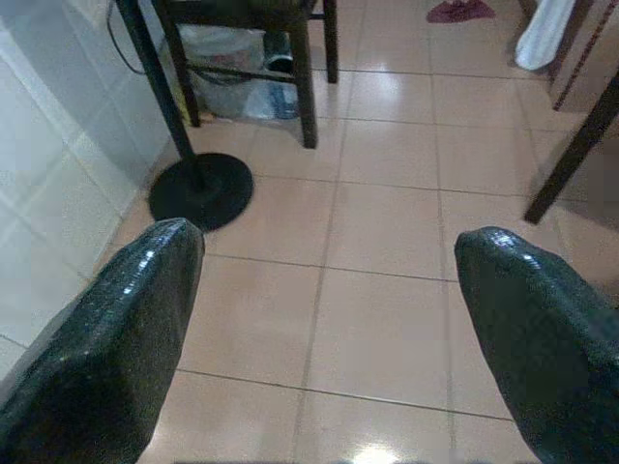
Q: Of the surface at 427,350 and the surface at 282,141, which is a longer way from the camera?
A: the surface at 282,141
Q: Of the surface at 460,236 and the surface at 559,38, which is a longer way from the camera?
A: the surface at 559,38
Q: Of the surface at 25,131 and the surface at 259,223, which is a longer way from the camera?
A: the surface at 259,223
